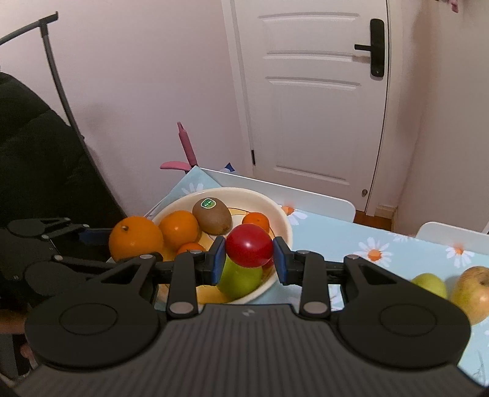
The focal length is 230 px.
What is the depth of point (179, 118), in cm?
94.0
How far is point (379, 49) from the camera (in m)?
0.737
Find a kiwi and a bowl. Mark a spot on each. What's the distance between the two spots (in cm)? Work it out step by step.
Kiwi: pixel (213, 215), depth ≈ 30.6 cm
Bowl: pixel (241, 202), depth ≈ 34.9 cm
Difference in the image plane ≈ 4.1 cm
Depth difference = 34.9 - 30.6 = 4.3 cm
Total distance = √(difference in the image plane² + depth difference²) = √(4.1² + 4.3²) = 5.9 cm
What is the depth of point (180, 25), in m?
0.767
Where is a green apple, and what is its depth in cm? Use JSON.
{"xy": [238, 282], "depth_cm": 21.7}
